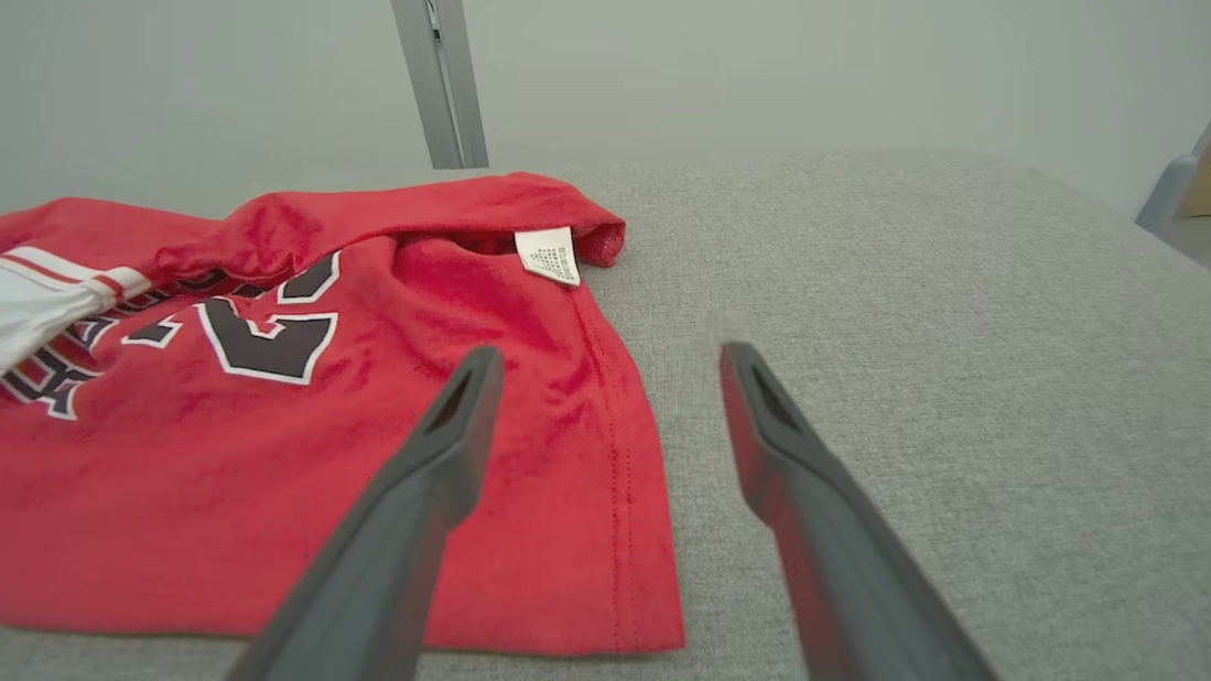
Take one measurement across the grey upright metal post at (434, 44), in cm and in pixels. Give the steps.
Actual size ≈ 7.6 cm
Edge pixels: (404, 49), (467, 39)
Apparent size = sqrt((467 - 404)^2 + (49 - 39)^2) = 64 px
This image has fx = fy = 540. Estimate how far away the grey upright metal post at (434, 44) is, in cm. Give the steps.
Distance = focal length * actual size / apparent size = 540 * 7.6 / 64 = 64.1 cm
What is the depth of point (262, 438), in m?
0.194
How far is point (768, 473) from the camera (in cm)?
8.1
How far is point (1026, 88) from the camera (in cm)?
65.6
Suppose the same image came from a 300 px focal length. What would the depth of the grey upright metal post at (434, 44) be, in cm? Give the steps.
Distance = focal length * actual size / apparent size = 300 * 7.6 / 64 = 35.6 cm
